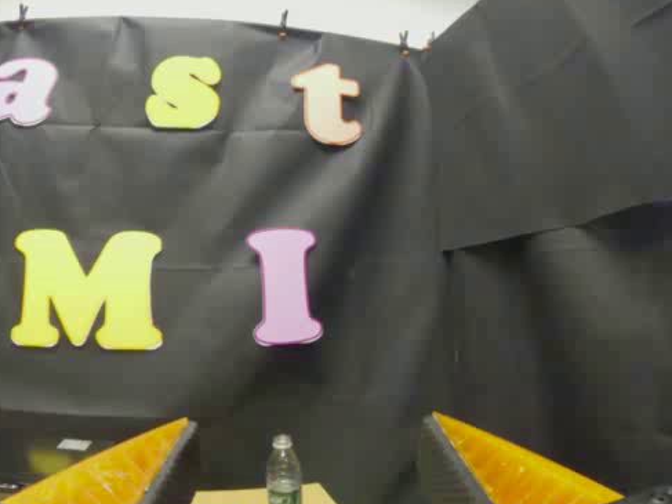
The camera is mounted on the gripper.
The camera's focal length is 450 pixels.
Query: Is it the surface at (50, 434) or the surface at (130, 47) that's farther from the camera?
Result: the surface at (130, 47)
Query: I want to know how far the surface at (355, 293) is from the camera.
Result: 111.2 centimetres
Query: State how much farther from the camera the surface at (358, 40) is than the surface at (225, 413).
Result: 32.8 centimetres
